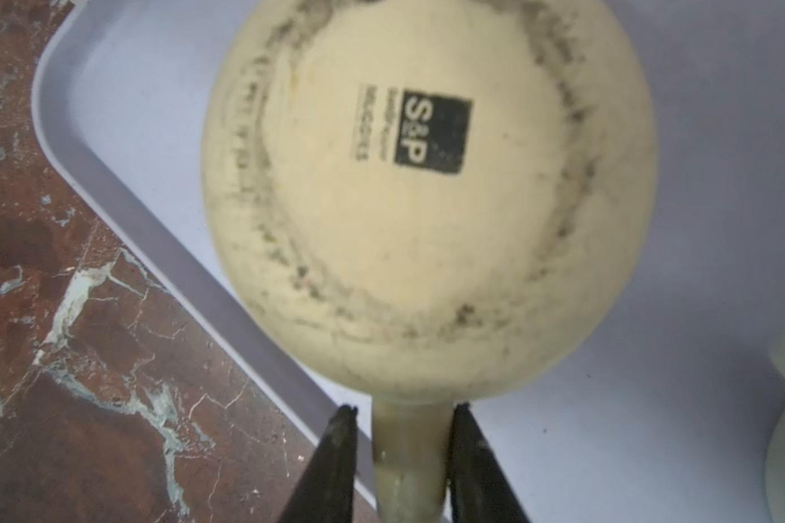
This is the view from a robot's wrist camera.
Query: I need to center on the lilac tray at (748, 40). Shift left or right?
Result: right
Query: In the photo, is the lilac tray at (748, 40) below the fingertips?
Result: no
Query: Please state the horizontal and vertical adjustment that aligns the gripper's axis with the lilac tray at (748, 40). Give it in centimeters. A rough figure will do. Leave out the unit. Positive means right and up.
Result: [+13, +8]
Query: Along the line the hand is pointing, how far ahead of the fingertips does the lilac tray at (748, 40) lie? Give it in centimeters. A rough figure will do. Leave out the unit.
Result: 8
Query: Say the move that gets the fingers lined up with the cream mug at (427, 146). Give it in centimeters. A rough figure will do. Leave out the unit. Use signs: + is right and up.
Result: [+1, +7]
